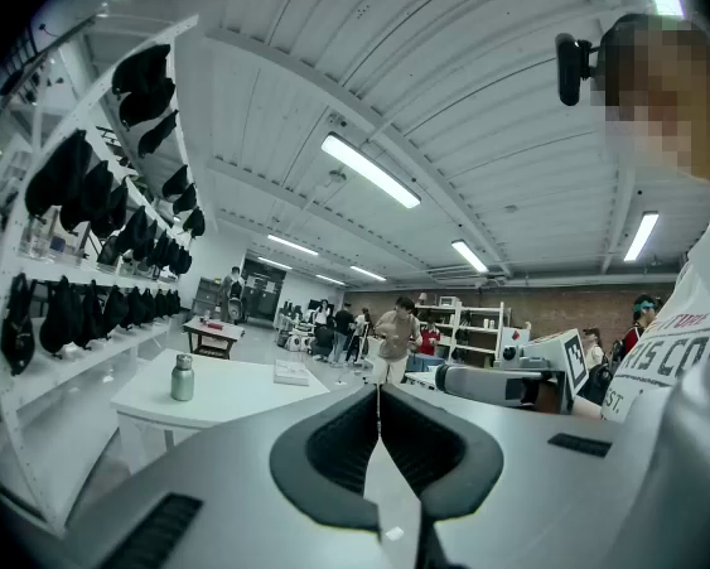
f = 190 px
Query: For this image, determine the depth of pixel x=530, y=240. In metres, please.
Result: 2.32 metres
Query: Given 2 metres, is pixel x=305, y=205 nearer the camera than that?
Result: no
